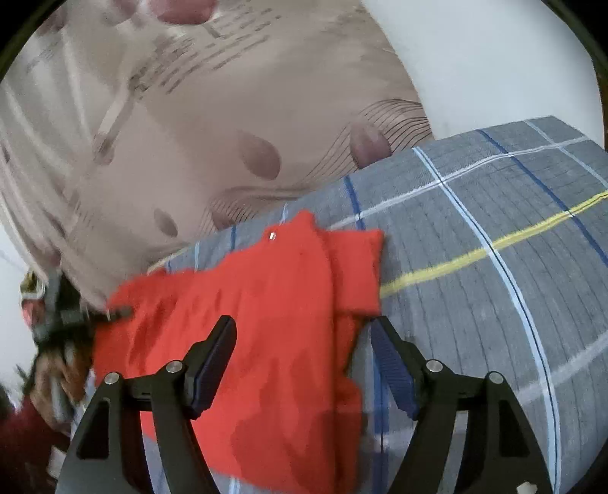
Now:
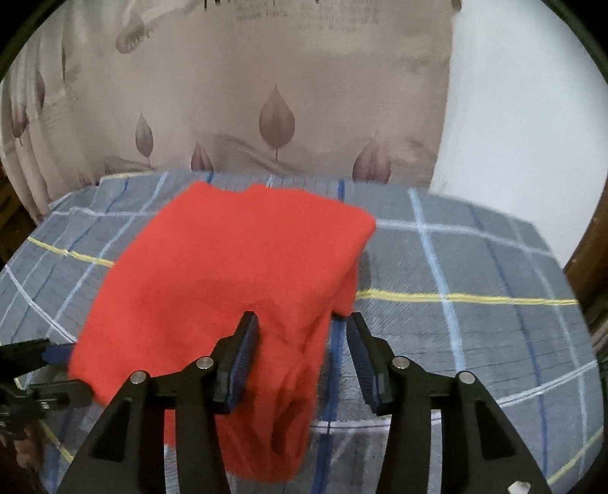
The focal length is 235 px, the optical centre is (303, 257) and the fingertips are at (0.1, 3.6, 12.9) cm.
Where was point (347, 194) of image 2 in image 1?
[357, 186]
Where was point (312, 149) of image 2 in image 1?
[306, 160]
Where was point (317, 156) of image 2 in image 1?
[314, 164]
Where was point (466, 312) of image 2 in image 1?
[521, 254]
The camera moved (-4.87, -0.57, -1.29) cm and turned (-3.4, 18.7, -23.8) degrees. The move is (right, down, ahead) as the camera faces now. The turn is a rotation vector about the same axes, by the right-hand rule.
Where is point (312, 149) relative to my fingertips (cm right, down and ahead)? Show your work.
Same point in image 1: (306, 160)
Lens distortion: small
Without the rotation = (306, 160) rotated by (3.4, -18.7, 23.8) degrees = (273, 135)
Shift in x = 273 − 312 = -39 px
Pixels from centre = 273 − 303 = -30 px
Depth = (focal length × move right − pixels from centre × move ahead) / shift = (235 × (-4.87) − (-30) × (-1.29)) / (-39) = (-1144.45 − 38.7) / (-39) = -1183.15 / (-39) = 30.3 cm
Right of the camera ≈ 1.4 cm
Down from the camera ≈ -15.1 cm
From the fingertips = (right, down, depth) − fingertips = (1.4, -15.1, 30.3) − (0.1, 3.6, 12.9) = (1.3, -18.7, 17.4) cm
If I closed now, would that point be between the fingertips? no
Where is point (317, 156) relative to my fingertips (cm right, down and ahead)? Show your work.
Same point in image 1: (314, 164)
Lens distortion: small
Without the rotation = (314, 164) rotated by (3.4, -18.7, 23.8) degrees = (279, 143)
Shift in x = 279 − 317 = -38 px
Pixels from centre = 279 − 303 = -24 px
Depth = (focal length × move right − pixels from centre × move ahead) / shift = (235 × (-4.87) − (-24) × (-1.29)) / (-38) = (-1144.45 − 30.96) / (-38) = -1175.41 / (-38) = 30.9 cm
Right of the camera ≈ 2.0 cm
Down from the camera ≈ -14.3 cm
From the fingertips = (right, down, depth) − fingertips = (2.0, -14.3, 30.9) − (0.1, 3.6, 12.9) = (1.9, -17.9, 18.0) cm
If I closed now, would that point be between the fingertips? no
